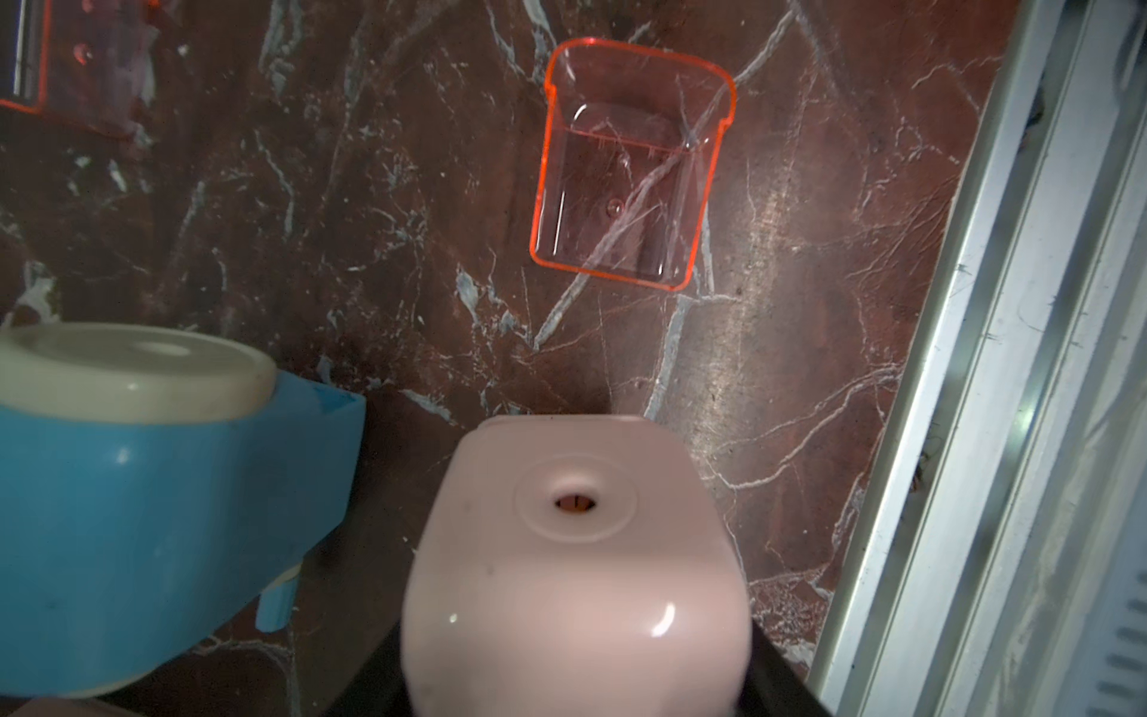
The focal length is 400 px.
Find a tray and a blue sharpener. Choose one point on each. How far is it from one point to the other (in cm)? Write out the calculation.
Tray: pixel (626, 168), depth ≈ 15.0 cm
Blue sharpener: pixel (155, 497), depth ≈ 8.5 cm
Gap across the image ≈ 14.3 cm
Depth gap = 15.0 - 8.5 = 6.5 cm
Total distance = √(gap across the image² + depth gap²) = √(14.3² + 6.5²) = 15.7 cm
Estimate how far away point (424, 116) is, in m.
0.15
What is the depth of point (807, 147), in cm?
14.8
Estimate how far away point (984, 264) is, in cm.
15.0
